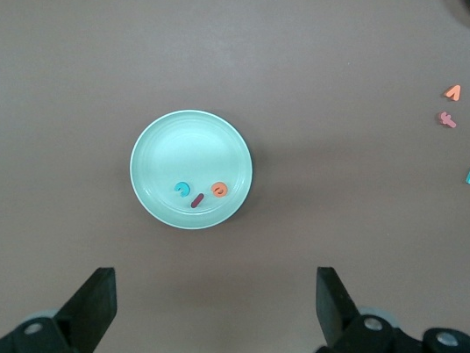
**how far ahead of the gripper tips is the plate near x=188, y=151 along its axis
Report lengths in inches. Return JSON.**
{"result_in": 15.9}

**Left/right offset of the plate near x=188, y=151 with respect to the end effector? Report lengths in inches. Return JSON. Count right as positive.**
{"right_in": -2.9}

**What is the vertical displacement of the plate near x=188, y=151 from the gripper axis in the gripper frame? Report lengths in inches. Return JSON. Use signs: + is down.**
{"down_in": -0.7}

